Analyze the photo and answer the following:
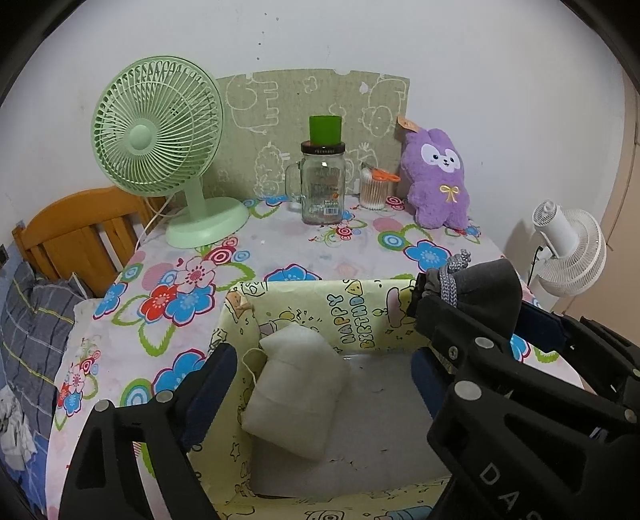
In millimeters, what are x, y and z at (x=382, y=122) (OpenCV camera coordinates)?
(124, -326, 427)

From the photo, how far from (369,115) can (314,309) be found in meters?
0.440

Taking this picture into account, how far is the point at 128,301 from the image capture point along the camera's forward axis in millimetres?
284

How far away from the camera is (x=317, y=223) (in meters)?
0.422

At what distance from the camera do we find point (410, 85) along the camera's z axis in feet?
1.200

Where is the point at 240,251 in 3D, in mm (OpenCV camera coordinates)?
(-129, -44, 369)

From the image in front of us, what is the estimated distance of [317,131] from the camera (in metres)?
0.329

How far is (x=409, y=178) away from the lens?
0.433m

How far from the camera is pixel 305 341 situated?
17.7 centimetres

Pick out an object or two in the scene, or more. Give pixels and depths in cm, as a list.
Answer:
- white pouch (295, 391): 15.1 cm
- yellow box (360, 316): 18.9 cm

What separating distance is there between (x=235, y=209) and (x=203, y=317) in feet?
0.798

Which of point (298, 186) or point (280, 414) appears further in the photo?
point (298, 186)

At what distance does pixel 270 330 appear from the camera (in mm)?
197

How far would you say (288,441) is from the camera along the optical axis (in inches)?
5.27

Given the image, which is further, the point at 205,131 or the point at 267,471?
the point at 205,131

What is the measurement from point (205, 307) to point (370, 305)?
0.682 ft

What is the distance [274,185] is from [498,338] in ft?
1.727

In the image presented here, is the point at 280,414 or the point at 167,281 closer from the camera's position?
the point at 280,414
